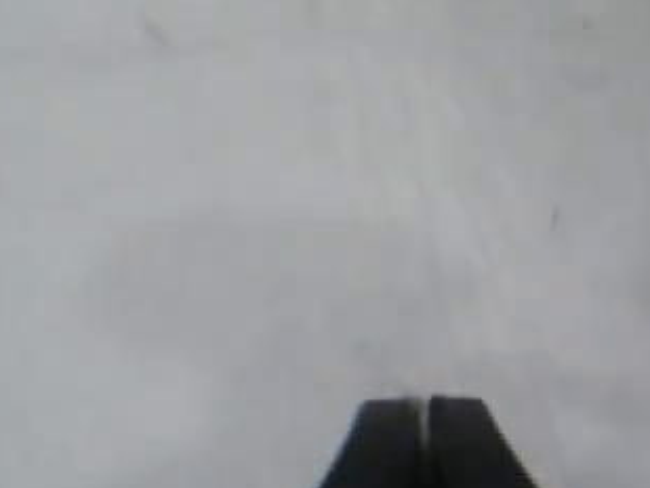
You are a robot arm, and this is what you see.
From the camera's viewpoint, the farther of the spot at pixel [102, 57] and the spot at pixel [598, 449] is the spot at pixel [102, 57].
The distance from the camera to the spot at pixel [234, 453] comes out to 0.222 m.
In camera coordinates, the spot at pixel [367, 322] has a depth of 0.233 m.
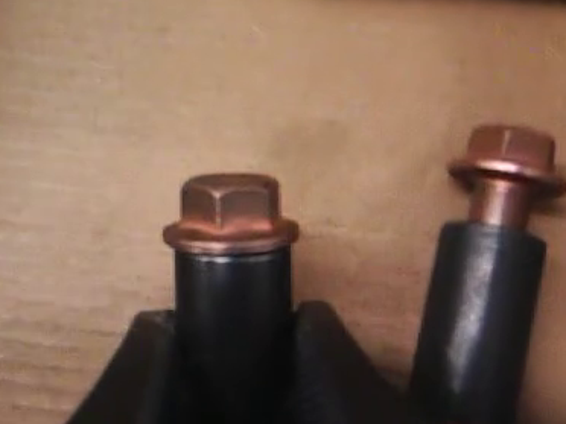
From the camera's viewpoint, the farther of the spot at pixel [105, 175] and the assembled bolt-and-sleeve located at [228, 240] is the spot at pixel [105, 175].
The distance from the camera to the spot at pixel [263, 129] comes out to 0.156 m.
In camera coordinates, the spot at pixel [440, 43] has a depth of 0.161 m.
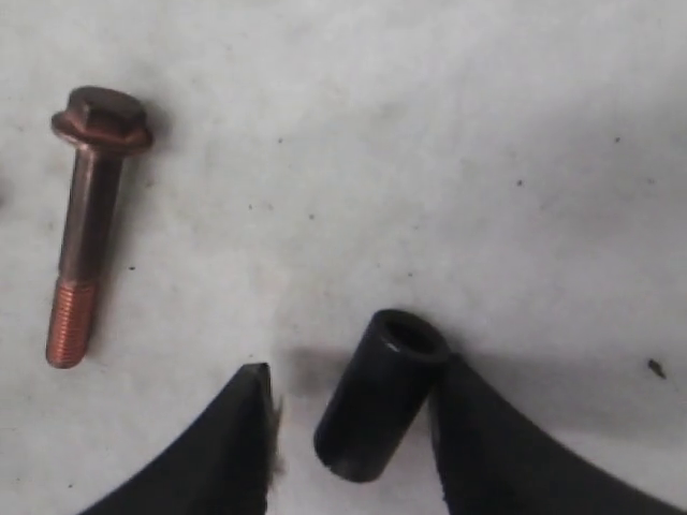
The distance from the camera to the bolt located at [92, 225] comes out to 0.118 m.
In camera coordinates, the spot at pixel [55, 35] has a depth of 0.115 m.
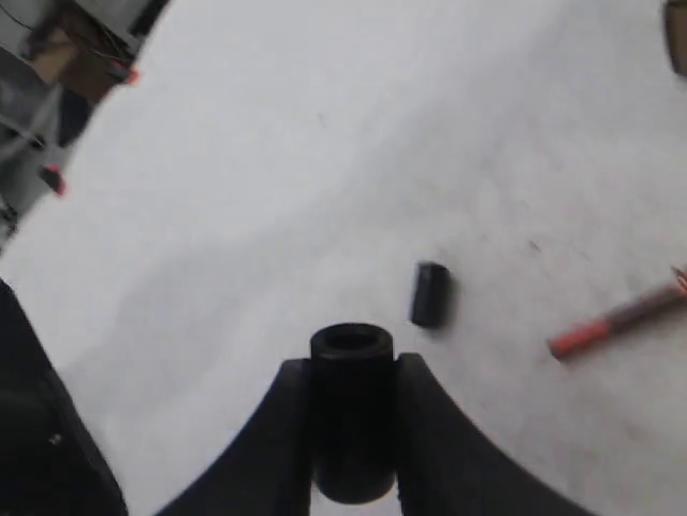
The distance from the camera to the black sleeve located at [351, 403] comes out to 0.107 m.
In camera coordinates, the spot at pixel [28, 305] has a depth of 0.558 m.
